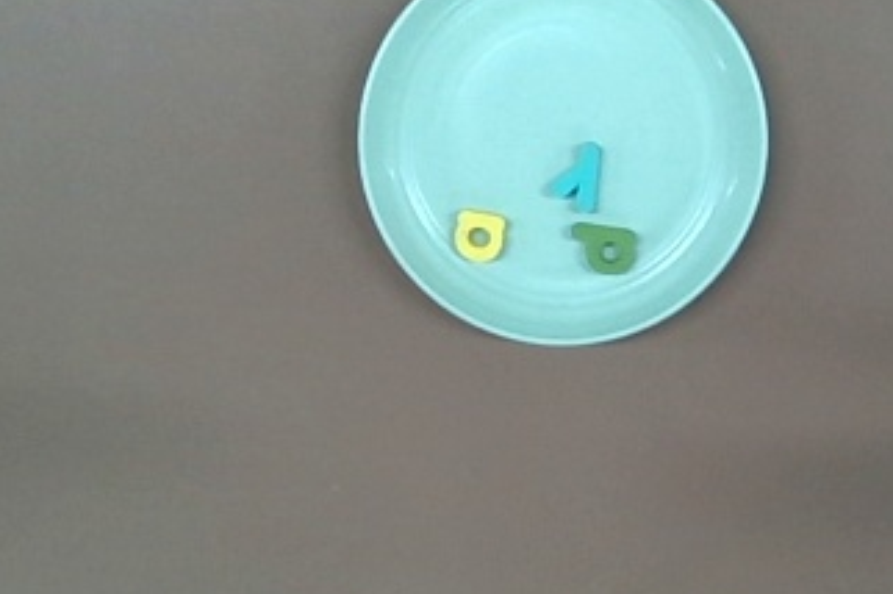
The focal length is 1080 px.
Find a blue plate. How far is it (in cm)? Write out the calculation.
Position in the image: (561, 145)
Edge pixels: (359, 140), (766, 140)
Apparent size = 766 − 359 = 407 px
Physical size ≈ 19.9 cm
Distance = focal length × physical size ÷ apparent size = 1080 × 19.9 ÷ 407 = 52.8 cm
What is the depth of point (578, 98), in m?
0.537
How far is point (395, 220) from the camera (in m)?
0.540
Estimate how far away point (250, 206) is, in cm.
55.7
